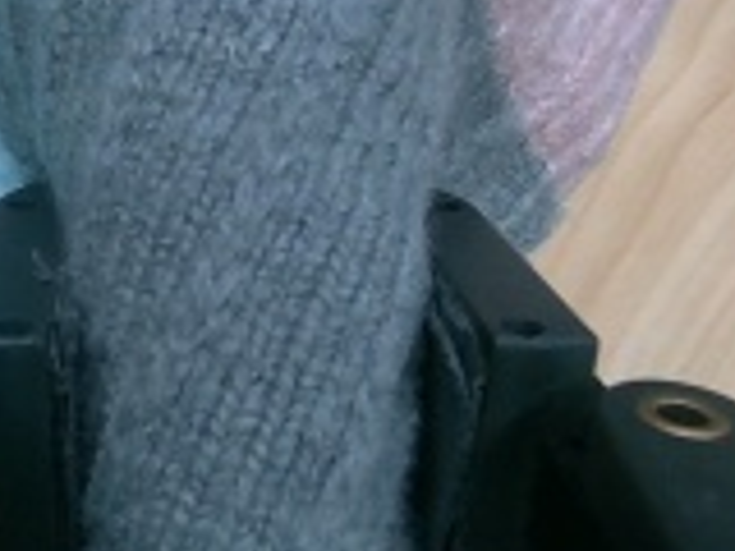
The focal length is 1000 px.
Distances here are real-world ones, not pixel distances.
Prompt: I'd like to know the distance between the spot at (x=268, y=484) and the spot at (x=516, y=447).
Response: roughly 2.0 cm

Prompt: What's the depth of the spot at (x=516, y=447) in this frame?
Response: roughly 8.5 cm

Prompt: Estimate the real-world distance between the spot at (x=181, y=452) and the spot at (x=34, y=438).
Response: roughly 1.2 cm

